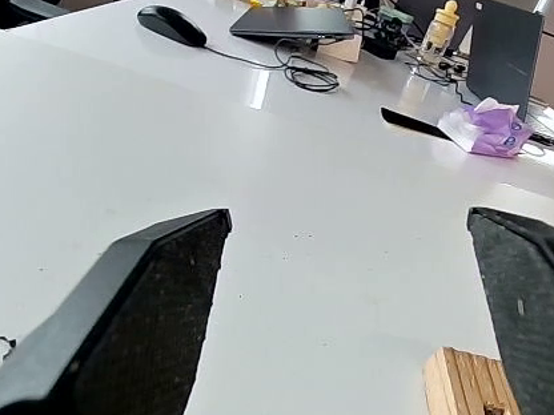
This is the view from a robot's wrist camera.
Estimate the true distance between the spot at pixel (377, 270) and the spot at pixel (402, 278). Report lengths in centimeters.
roughly 2.2 cm
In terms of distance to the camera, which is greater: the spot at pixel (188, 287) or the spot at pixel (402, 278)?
the spot at pixel (402, 278)
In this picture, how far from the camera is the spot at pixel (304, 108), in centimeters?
roughly 56.0 cm
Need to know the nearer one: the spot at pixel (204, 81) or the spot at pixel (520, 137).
the spot at pixel (204, 81)
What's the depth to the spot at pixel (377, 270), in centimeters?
roughly 30.7 cm
